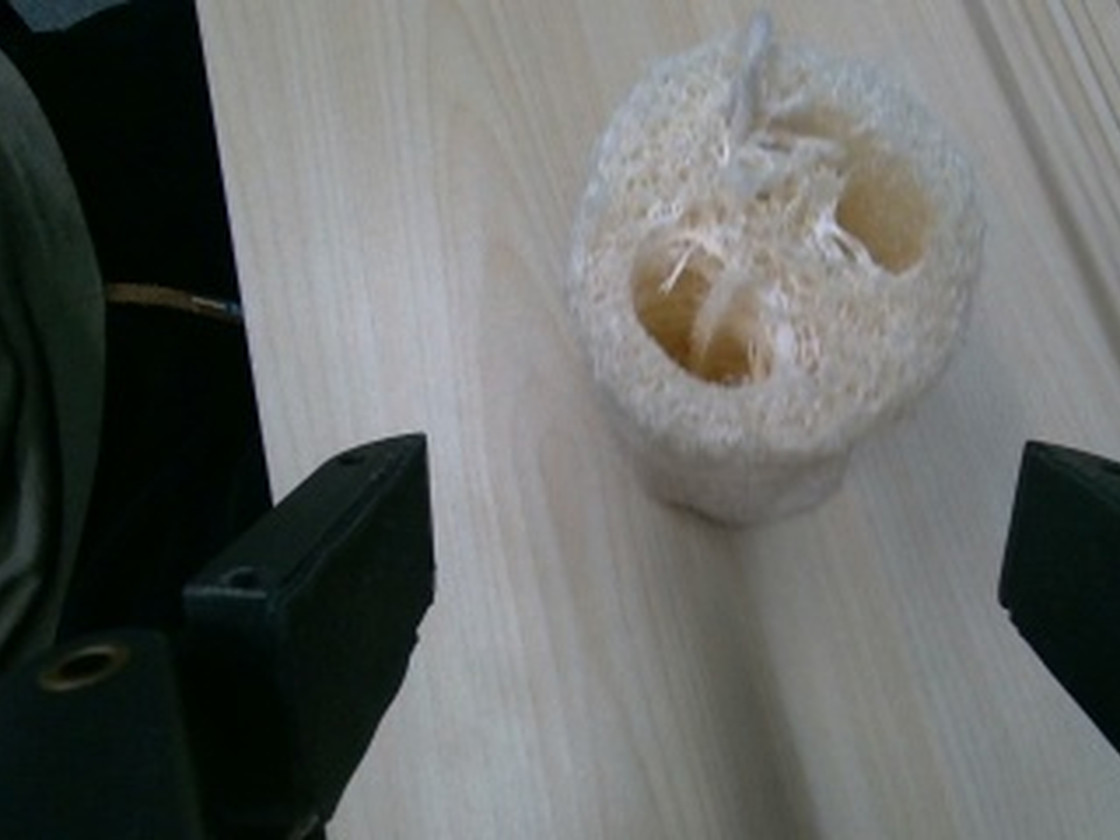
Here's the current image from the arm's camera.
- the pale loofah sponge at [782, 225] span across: 0.058 m
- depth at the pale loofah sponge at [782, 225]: 0.107 m
